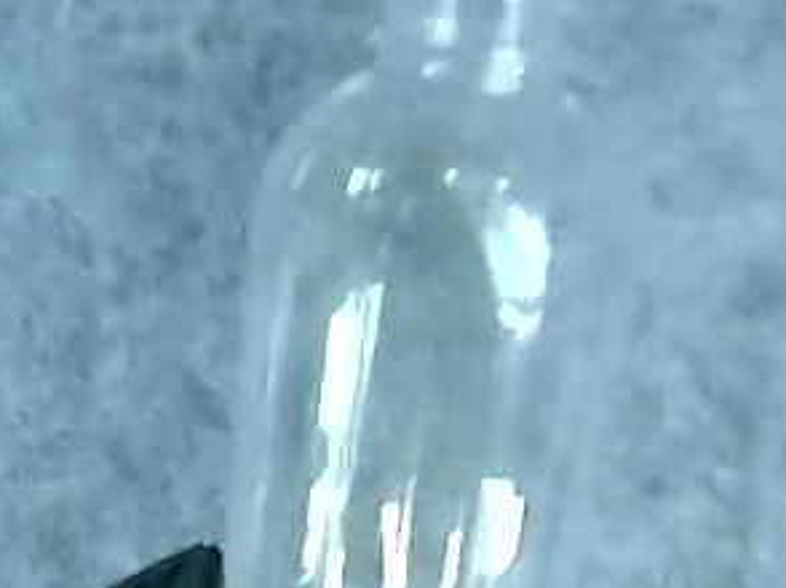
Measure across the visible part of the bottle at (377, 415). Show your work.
Actual span ≈ 4.6 cm
Edge pixels: (239, 405), (588, 432)
Apparent span = √((588 - 239)² + (432 - 405)²) = 350 px
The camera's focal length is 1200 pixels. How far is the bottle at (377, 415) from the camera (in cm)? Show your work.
Distance from the camera = focal length × actual span / apparent span = 1200 × 4.6 / 350 = 15.8 cm
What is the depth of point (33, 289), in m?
0.152
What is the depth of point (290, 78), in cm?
14.2
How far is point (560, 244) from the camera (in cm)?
15.0
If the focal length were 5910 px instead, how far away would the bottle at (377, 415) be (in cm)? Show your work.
Distance from the camera = focal length × actual span / apparent span = 5910 × 4.6 / 350 = 77.7 cm
